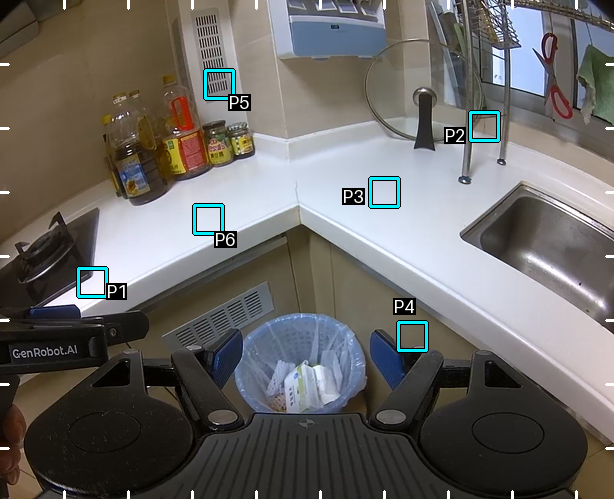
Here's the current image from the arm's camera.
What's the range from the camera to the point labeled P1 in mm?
From the lens, the point labeled P1 is about 386 millimeters away.
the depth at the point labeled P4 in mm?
The z-distance from the camera to the point labeled P4 is 403 millimeters.
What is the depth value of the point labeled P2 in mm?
The z-distance from the camera to the point labeled P2 is 627 millimeters.
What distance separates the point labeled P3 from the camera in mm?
From where the picture was taken, the point labeled P3 is about 493 millimeters away.
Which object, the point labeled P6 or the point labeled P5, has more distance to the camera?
Of the point labeled P6 and the point labeled P5, the one with the larger depth is the point labeled P5.
